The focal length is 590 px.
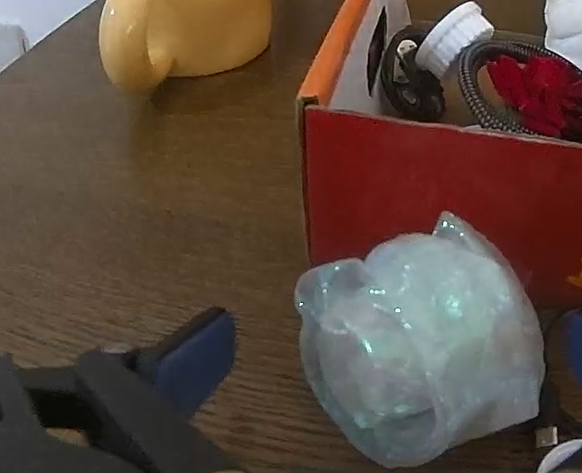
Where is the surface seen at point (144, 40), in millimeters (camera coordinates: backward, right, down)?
(-267, -73, -90)

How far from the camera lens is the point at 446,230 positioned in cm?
15.3

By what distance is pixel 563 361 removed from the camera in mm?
174

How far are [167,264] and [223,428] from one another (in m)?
0.07

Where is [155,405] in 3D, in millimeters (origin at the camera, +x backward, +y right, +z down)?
(-84, -21, 25)

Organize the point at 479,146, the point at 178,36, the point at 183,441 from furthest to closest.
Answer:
1. the point at 178,36
2. the point at 479,146
3. the point at 183,441

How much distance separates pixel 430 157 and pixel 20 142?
22.5 cm

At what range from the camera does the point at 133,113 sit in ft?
0.99

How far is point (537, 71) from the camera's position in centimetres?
24.1

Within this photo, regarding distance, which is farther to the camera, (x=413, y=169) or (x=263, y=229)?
(x=263, y=229)

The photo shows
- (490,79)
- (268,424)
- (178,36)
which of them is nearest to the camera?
(268,424)

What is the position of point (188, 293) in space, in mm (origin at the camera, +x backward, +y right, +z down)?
(-210, -37, 21)

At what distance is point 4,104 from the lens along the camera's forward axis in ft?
1.04

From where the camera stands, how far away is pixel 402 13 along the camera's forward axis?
1.074 ft

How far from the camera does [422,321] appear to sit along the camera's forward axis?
0.424 ft

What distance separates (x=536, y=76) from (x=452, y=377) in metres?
0.17

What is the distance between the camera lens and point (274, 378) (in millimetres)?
182

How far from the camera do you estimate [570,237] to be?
0.16 m

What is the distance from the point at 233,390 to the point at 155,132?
0.15 m

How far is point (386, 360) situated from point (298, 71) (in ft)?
0.77

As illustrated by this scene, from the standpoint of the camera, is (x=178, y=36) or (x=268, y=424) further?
(x=178, y=36)

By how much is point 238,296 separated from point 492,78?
0.473 ft

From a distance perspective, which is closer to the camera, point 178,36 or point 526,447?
point 526,447
